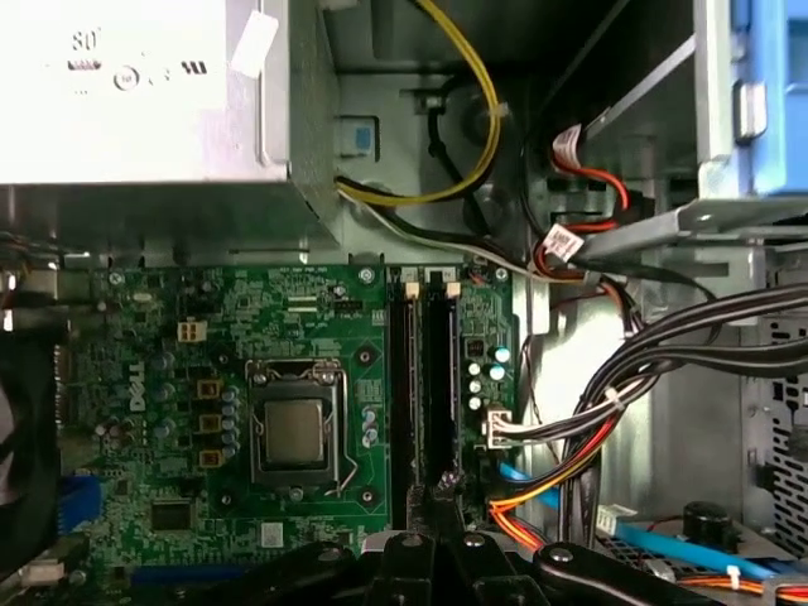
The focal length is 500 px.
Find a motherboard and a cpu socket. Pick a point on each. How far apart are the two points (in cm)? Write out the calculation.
Motherboard: at (254, 413), depth ≈ 26.1 cm
Cpu socket: at (298, 397), depth ≈ 26.2 cm
Gap across the image ≈ 2.4 cm
Depth gap = 26.2 − 26.1 = 0.1 cm
Straight-line distance = √(gap across the image² + depth gap²) = √(2.4² + 0.1²) = 2.4 cm
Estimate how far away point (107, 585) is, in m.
0.252
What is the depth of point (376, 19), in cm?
22.6
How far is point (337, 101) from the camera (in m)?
0.264
